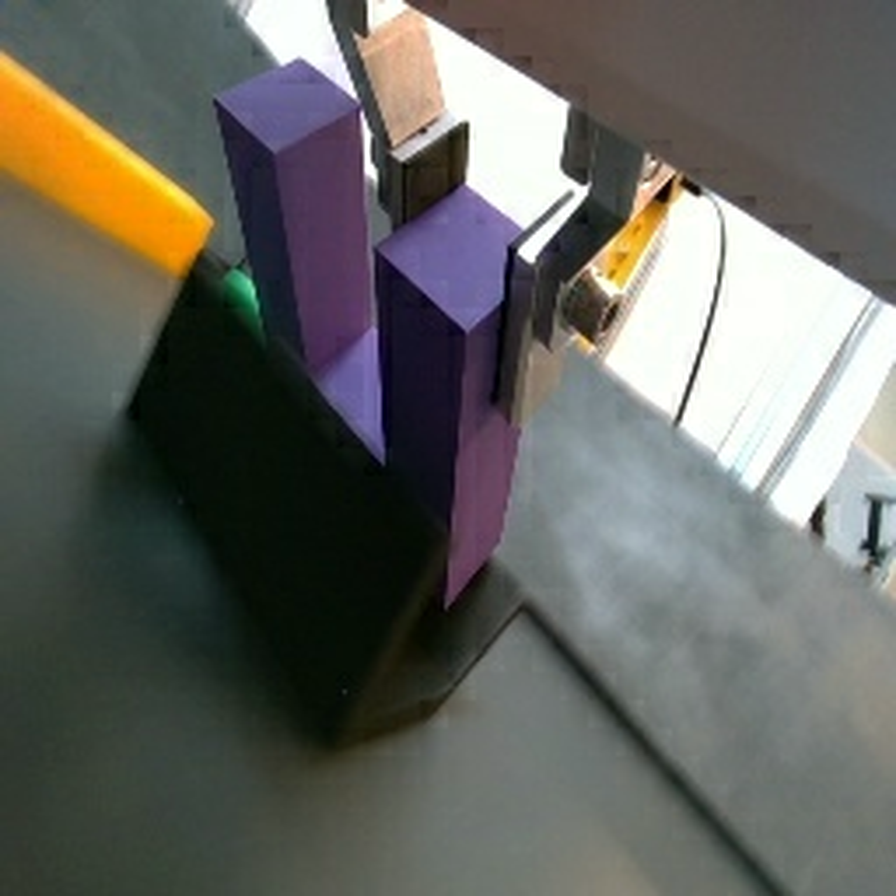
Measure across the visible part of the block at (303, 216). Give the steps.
Physical size ≈ 3.9 cm
Edges: (242, 230), (365, 203)
Apparent size = √((365 − 242)² + (230 − 203)²) = 126 px
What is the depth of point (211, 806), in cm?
10.0
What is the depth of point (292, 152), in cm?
14.6
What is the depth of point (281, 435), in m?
0.153
